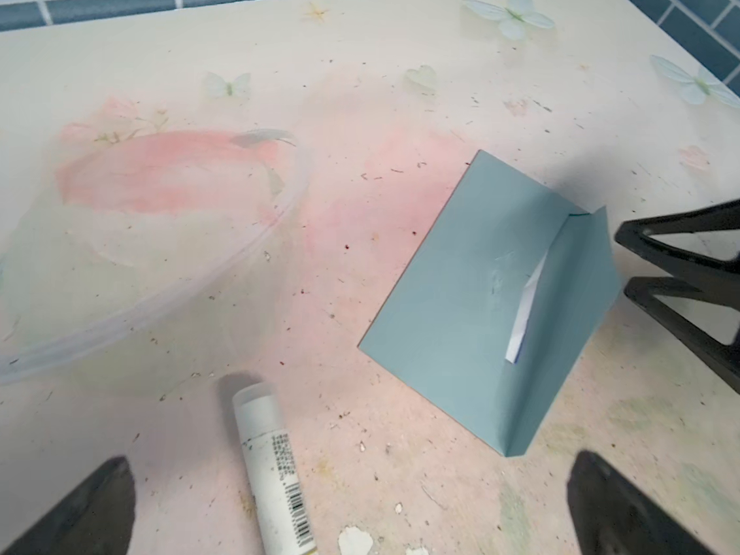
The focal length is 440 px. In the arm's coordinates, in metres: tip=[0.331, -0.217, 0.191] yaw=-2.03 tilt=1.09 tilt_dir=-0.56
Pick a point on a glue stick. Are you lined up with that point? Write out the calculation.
Glue stick: pixel (274, 469)
Where the gripper would land, going straight down: (283, 519)
Offset right in the picture ≈ -0.007 m
Offset up in the picture ≈ 0.020 m
Picture right, in the arm's axes = (cos(yaw), sin(yaw)) = (cos(-2.03), sin(-2.03)) = (-0.443, -0.896)
Picture up, in the arm's axes = (-sin(yaw), cos(yaw)) = (0.896, -0.443)
Move = offset right × picture right + offset up × picture up = -0.007 × (-0.443, -0.896) + 0.020 × (0.896, -0.443) = (0.021, -0.003) m
New position = tip + move = (0.331, -0.217) + (0.021, -0.003) = (0.352, -0.220) m
Distance to move = √(0.021² + (-0.003)²) = 0.021 m
Lined up (within 0.02 m)? 0.021 ≥ 0.02, so no
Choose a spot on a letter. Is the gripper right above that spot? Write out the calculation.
Letter: pixel (525, 314)
Where the gripper would land, going straight down: (283, 519)
Offset right in the picture ≈ 0.175 m
Offset up in the picture ≈ 0.121 m
Picture right, in the arm's axes = (cos(yaw), sin(yaw)) = (cos(-2.03), sin(-2.03)) = (-0.443, -0.896)
Picture up, in the arm's axes = (-sin(yaw), cos(yaw)) = (0.896, -0.443)
Move = offset right × picture right + offset up × picture up = 0.175 × (-0.443, -0.896) + 0.121 × (0.896, -0.443) = (0.031, -0.210) m
New position = tip + move = (0.331, -0.217) + (0.031, -0.210) = (0.362, -0.427) m
Distance to move = √(0.031² + (-0.210)²) = 0.212 m
Lined up (within 0.02 m)? 0.212 ≥ 0.02, so no
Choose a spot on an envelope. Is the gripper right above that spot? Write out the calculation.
Envelope: pixel (450, 279)
Where the gripper would land, going straight down: (283, 519)
Offset right in the picture ≈ 0.118 m
Offset up in the picture ≈ 0.144 m
Picture right, in the arm's axes = (cos(yaw), sin(yaw)) = (cos(-2.03), sin(-2.03)) = (-0.443, -0.896)
Picture up, in the arm's axes = (-sin(yaw), cos(yaw)) = (0.896, -0.443)
Move = offset right × picture right + offset up × picture up = 0.118 × (-0.443, -0.896) + 0.144 × (0.896, -0.443) = (0.077, -0.170) m
New position = tip + move = (0.331, -0.217) + (0.077, -0.170) = (0.408, -0.387) m
Distance to move = √(0.077² + (-0.170)²) = 0.187 m
Lined up (within 0.02 m)? 0.187 ≥ 0.02, so no
